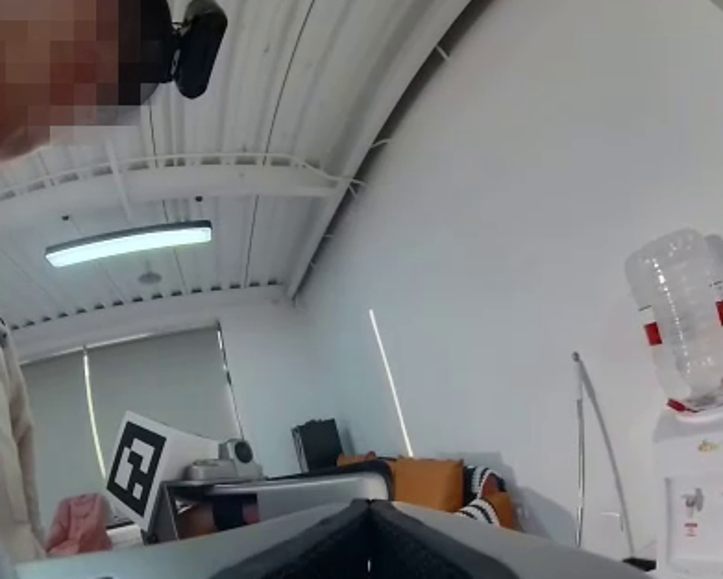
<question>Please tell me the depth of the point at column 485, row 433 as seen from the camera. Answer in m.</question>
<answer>It's 1.22 m away.</answer>
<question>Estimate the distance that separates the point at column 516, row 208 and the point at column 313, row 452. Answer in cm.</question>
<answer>They're about 251 cm apart.</answer>
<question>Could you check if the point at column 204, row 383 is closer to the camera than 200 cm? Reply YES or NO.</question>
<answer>NO.</answer>
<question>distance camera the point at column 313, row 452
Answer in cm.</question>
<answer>232 cm from the camera.</answer>
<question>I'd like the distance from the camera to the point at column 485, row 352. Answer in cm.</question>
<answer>Close to 125 cm.</answer>
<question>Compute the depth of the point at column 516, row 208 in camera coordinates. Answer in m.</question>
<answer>The camera is 1.11 m from the point at column 516, row 208.</answer>
